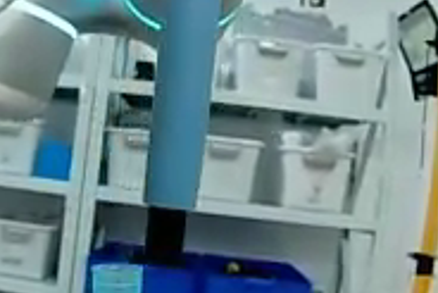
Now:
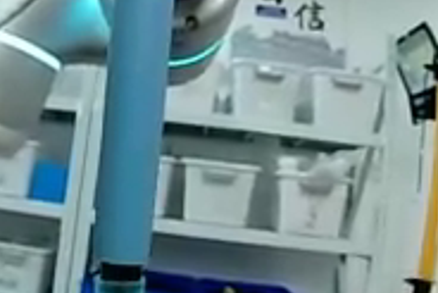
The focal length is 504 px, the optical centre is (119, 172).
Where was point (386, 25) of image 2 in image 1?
[387, 2]
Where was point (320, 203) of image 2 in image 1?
[323, 178]
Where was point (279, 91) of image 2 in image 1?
[282, 67]
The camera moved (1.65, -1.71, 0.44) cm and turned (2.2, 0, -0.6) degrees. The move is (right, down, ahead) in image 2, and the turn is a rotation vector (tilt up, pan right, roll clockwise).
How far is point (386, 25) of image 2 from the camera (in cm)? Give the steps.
Match in image 1: (387, 2)
Lens distortion: too large to triangulate
Estimated depth ≈ 230.4 cm
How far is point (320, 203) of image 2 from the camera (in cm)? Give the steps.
Match in image 1: (323, 178)
Lens distortion: too large to triangulate
Estimated depth ≈ 177.2 cm
